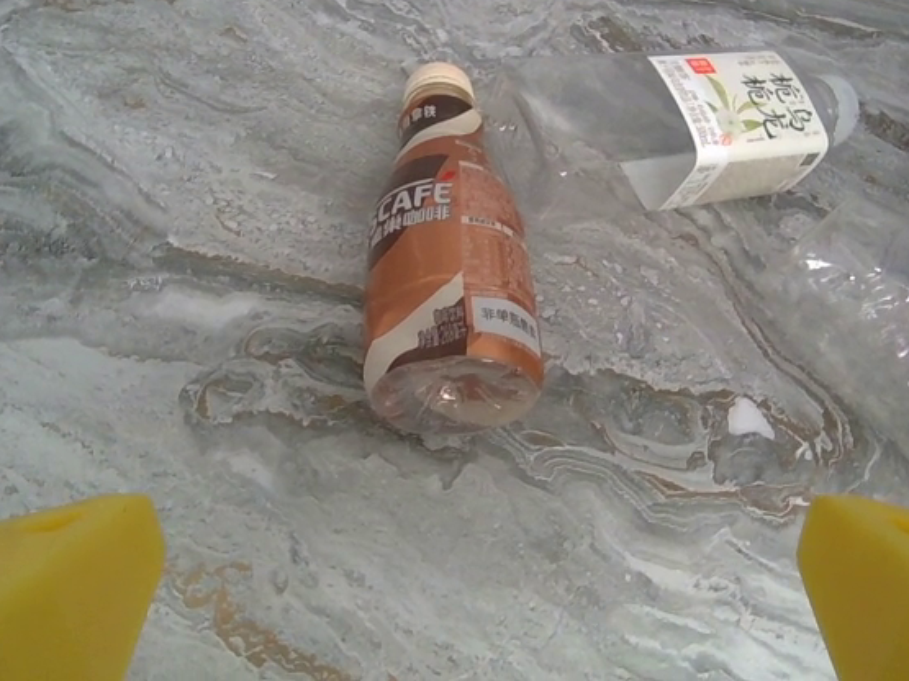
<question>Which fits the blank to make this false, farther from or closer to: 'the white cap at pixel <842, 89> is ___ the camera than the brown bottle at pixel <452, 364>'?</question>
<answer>closer to</answer>
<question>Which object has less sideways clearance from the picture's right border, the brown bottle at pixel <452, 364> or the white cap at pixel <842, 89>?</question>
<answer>the white cap</answer>
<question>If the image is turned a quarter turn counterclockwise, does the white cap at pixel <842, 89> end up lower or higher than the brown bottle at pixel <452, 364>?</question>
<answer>higher</answer>
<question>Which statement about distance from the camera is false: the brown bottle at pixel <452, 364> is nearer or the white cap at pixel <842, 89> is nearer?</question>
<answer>the white cap is nearer</answer>
